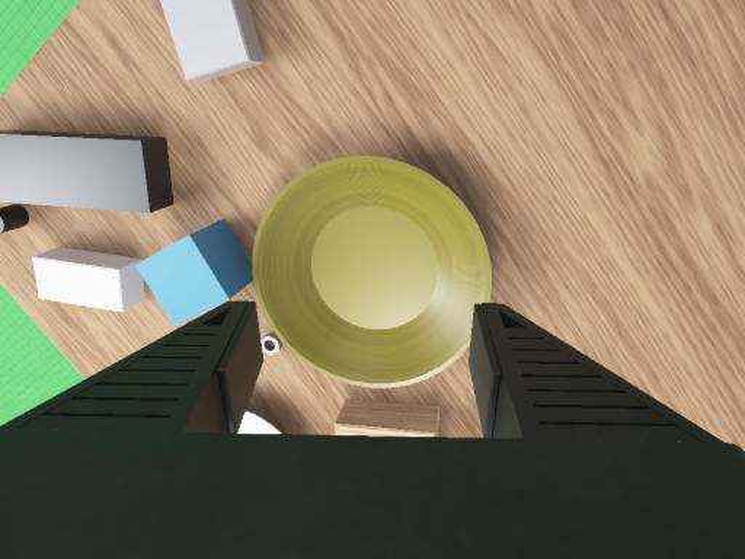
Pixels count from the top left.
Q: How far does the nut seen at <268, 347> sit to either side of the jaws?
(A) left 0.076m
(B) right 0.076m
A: A
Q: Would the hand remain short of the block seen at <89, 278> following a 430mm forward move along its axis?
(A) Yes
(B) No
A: B
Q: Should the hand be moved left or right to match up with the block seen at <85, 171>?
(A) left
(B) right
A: A
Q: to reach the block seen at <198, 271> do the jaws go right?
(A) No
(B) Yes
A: A
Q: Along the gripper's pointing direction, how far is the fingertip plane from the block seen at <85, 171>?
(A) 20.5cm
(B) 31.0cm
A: A
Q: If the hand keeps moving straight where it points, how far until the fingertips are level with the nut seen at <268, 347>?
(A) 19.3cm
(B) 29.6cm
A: A
